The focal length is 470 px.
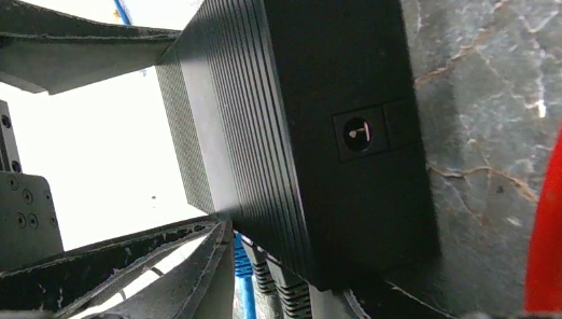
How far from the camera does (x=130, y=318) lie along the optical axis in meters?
0.072

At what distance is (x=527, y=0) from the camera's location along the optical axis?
66mm

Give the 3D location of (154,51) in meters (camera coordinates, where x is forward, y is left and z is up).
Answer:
(0.188, 0.051, 0.043)

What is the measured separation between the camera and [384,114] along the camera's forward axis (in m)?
0.090

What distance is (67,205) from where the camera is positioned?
71.5 cm

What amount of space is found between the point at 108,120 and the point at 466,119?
68.4 centimetres

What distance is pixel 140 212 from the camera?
30.25 inches

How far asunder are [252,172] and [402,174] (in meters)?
0.037

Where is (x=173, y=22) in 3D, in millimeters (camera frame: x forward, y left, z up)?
(280, 64, 82)

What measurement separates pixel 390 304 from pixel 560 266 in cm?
3.2

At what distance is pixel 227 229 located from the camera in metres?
0.133

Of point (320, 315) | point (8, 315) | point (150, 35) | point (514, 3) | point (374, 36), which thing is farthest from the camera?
point (150, 35)

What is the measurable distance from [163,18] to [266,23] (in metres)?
0.250

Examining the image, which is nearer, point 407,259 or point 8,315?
point 8,315

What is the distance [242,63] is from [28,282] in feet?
0.307

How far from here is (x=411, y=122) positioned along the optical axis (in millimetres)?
91

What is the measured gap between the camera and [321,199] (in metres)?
0.088

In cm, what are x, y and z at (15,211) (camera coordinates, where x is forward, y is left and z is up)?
(17.4, 10.1, -2.0)

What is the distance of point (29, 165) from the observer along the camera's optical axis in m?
0.678

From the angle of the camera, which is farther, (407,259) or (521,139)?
(407,259)

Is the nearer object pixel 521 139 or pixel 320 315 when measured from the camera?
pixel 521 139

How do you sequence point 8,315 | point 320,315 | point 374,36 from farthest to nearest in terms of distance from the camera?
point 320,315, point 374,36, point 8,315

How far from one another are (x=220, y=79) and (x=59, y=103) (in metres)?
0.629
